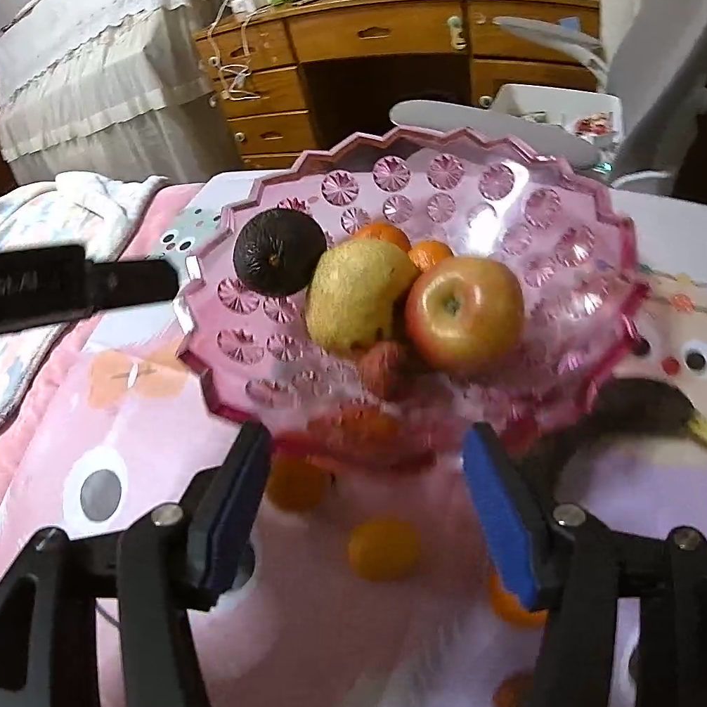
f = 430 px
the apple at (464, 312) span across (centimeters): 6.4
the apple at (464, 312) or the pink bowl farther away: pink bowl
